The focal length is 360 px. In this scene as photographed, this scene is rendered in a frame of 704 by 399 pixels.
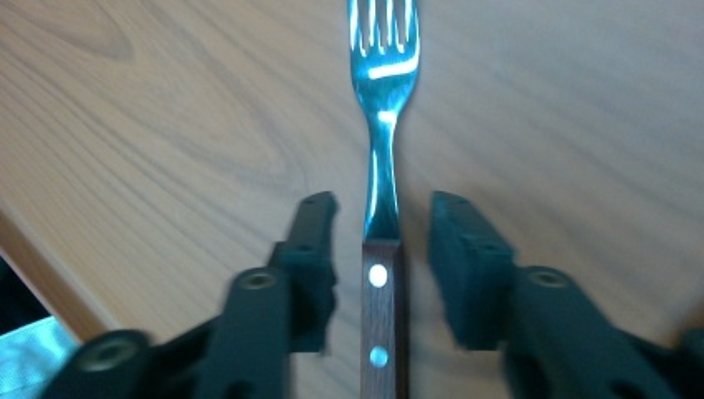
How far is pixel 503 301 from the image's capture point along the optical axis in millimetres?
71

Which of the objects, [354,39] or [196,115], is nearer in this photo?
[354,39]

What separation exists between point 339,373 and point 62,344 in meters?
0.20

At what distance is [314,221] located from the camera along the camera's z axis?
0.281ft

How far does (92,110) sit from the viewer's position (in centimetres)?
17.0

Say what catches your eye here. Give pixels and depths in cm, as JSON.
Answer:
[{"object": "fork", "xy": [381, 167], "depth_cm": 12.3}]

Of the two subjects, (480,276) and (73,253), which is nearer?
(480,276)

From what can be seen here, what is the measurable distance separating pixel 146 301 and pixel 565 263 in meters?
0.17

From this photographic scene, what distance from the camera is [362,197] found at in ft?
0.43

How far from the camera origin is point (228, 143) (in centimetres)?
14.7

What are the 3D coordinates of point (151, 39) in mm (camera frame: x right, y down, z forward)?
(-88, -71, 158)

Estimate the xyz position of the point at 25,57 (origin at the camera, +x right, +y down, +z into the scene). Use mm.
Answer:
(-166, -72, 183)

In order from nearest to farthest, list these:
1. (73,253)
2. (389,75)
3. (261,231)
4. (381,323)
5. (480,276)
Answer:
1. (480,276)
2. (381,323)
3. (389,75)
4. (261,231)
5. (73,253)

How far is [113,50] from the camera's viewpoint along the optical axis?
16.5 cm

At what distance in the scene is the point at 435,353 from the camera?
0.404 ft

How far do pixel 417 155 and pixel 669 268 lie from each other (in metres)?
0.08

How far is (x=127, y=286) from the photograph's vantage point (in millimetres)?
166

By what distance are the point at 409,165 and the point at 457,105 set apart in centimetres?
2.5
